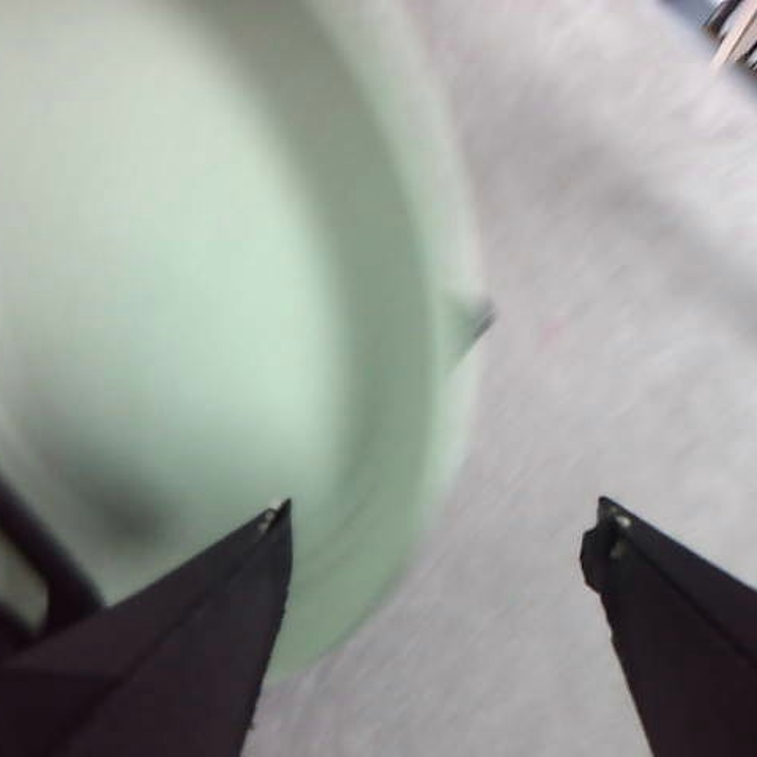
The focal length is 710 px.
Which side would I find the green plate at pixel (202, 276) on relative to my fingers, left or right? left
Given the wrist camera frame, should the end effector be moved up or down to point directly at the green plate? up
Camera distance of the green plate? 7.7 inches
